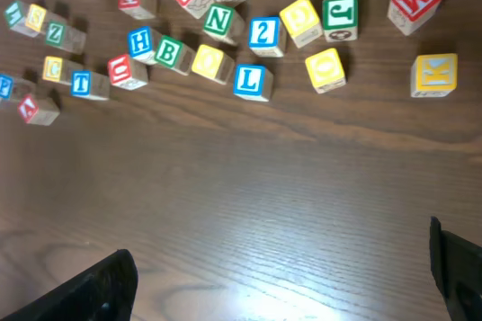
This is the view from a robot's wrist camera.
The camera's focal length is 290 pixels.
Tell me how far the end effector's fingertips are from the cube at pixel (434,67). [centimetres] Roughly is fine. Number only.
23

If the gripper were to line up with the yellow block at pixel (209,55), would it shift left or right?
left

If the gripper moves 20 cm in the direction it points, is it still short of the yellow block at pixel (209,55), or not?
Yes

Up or down in the image to point at the yellow block at pixel (209,55)?
up

